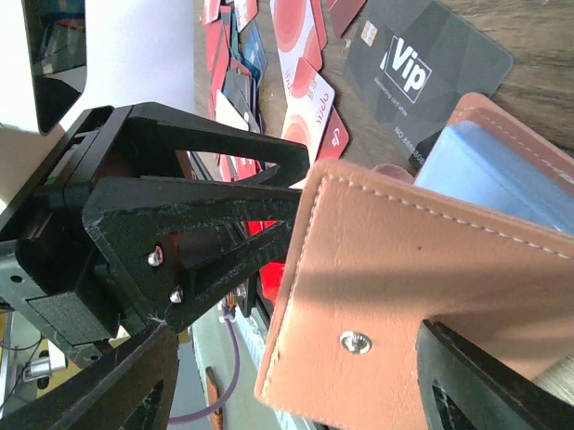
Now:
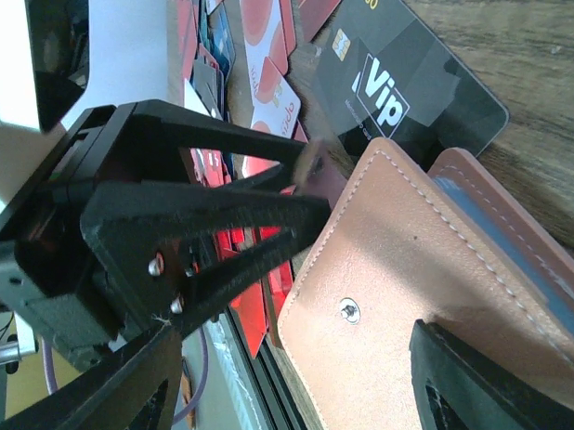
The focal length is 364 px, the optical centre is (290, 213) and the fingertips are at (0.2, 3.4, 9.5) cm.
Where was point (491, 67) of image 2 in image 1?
[496, 25]
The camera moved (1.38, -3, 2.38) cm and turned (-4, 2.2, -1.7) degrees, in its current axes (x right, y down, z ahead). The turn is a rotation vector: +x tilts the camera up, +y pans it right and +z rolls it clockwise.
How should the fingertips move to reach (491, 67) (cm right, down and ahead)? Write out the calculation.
In image 1: (496, 25)
Lens distortion: small
Without the rotation = (496, 25) rotated by (4, -2.2, 1.7) degrees = (491, 2)
Parallax in y = 2 - 67 = -65 px
Pixels from centre = 2 - 213 = -211 px
Depth = (focal length * move down - pixels from centre * move ahead) / parallax = (364 * (-3) - (-211) * 2.38) / (-65) = (-1092 - (-502.18)) / (-65) = -589.82 / (-65) = 9.1 cm
Right of the camera = (x - centre x) * depth / focal length = (491 - 290) * 9.1 / 364 = 5.0 cm
Down from the camera = (y - centre y) * depth / focal length = (67 - 213) * 9.1 / 364 = -3.6 cm
From the fingertips = (right, down, depth) - fingertips = (5.0, -3.6, 9.1) - (0.2, 3.4, 9.5) = (4.8, -7.0, -0.4) cm
Between the fingers? no
